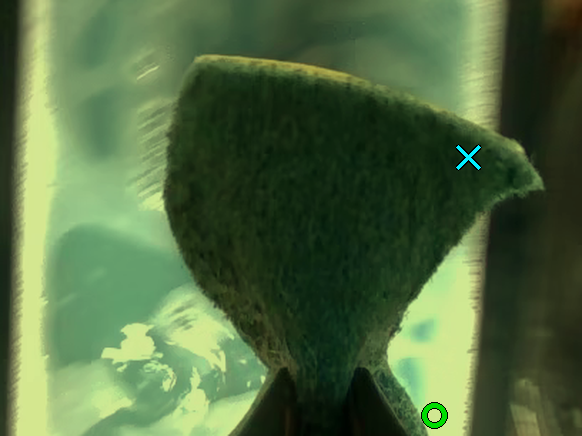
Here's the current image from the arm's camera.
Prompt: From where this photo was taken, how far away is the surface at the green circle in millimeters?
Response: 183

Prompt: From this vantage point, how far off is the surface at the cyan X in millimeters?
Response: 82

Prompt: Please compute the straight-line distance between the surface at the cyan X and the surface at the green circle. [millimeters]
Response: 139

